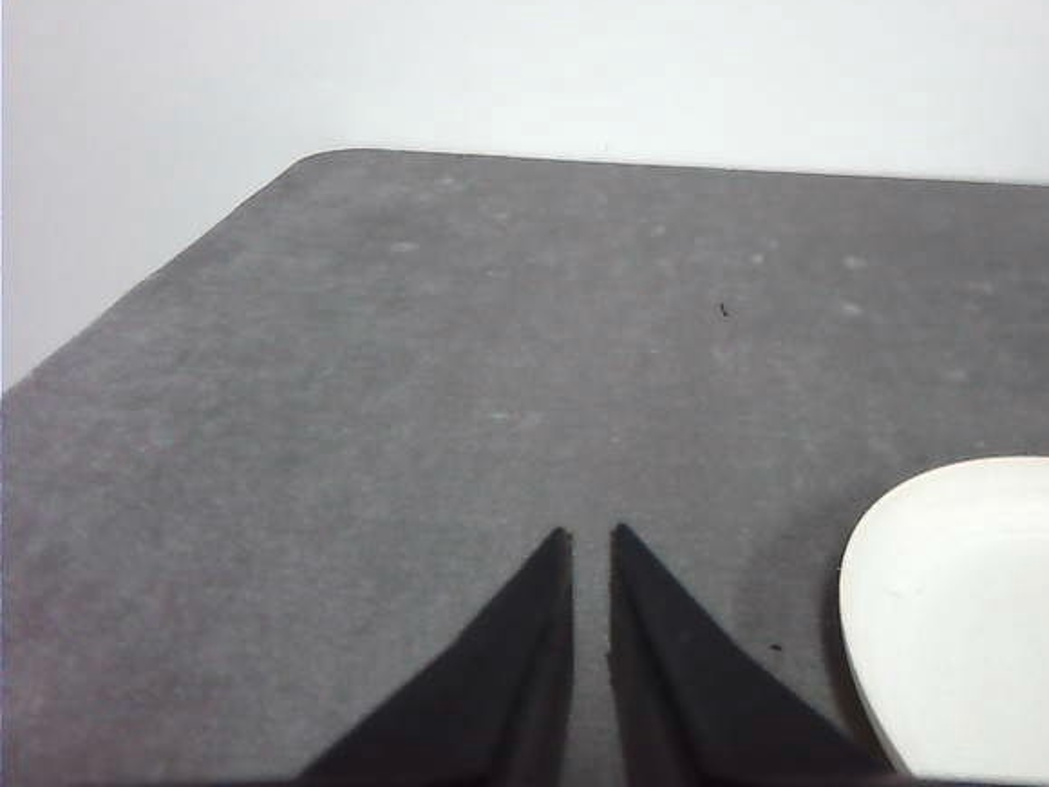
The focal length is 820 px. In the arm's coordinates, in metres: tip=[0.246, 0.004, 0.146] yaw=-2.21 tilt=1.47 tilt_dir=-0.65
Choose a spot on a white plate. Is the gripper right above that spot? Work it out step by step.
White plate: at (999, 578)
Spot straight below the gripper: below the image
Gap right in the image ≈ 0.154 m
Gap up in the image ≈ 0.140 m
Image right, in the arm's axes = (cos(yaw), sin(yaw)) = (cos(-2.21), sin(-2.21)) = (-0.597, -0.803)
Image up, in the arm's axes = (-sin(yaw), cos(yaw)) = (0.803, -0.597)
Move = gap right * image right + gap up * image up = 0.154 * (-0.597, -0.803) + 0.140 * (0.803, -0.597) = (0.020, -0.207) m
Target = tip + move = (0.246, 0.004) + (0.020, -0.207) = (0.266, -0.203) m
Distance to move = sqrt(0.020^2 + (-0.207)^2) = 0.208 m
Lined up (within 0.02 m)? 0.208 >= 0.02, so no
